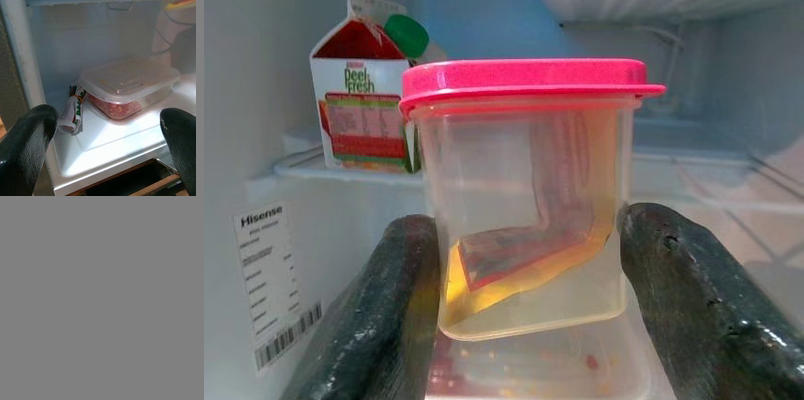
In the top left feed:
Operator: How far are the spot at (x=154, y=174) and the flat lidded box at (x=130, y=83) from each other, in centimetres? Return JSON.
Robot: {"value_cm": 16.0}
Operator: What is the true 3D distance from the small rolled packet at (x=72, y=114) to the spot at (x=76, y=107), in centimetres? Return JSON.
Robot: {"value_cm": 1.8}
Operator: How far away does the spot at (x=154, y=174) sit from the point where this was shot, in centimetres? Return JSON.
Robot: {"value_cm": 27.3}
